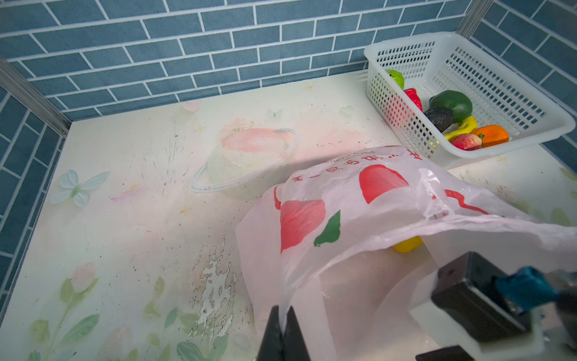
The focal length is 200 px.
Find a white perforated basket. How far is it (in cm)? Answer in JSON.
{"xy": [405, 40], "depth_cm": 51.2}
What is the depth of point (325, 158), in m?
0.458
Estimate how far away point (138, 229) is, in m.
0.387
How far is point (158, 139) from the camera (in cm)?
49.8
